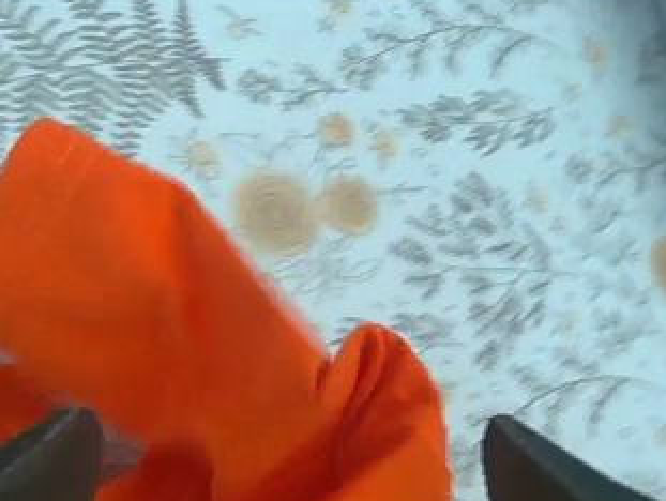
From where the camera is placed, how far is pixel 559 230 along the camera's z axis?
1.545ft

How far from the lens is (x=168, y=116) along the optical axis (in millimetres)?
372

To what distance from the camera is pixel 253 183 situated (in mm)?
384

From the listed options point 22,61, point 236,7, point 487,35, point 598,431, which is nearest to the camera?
point 22,61

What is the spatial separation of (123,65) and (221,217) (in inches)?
3.07

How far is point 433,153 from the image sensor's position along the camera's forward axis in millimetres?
440

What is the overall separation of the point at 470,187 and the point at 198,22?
161mm

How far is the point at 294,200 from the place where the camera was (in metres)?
0.393

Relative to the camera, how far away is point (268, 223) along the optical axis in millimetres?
383

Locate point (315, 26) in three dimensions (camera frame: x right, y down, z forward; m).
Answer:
(-0.009, -0.109, 0.425)

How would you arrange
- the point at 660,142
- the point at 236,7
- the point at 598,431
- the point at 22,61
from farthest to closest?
the point at 660,142
the point at 598,431
the point at 236,7
the point at 22,61

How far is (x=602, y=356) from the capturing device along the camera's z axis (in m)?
0.463

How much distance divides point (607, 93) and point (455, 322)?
0.192 metres

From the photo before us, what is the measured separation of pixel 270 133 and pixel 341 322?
93 millimetres

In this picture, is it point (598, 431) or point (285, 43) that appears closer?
point (285, 43)

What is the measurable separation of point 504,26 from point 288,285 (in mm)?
214

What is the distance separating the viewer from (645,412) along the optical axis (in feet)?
1.538

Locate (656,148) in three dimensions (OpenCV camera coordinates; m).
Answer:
(0.197, -0.061, 0.529)

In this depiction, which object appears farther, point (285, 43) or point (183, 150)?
point (285, 43)

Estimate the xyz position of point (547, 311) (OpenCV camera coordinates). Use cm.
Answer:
(11.3, 3.3, 45.1)

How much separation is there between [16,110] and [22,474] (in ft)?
0.860

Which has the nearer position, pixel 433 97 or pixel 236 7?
pixel 236 7

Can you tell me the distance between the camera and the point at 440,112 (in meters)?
0.450
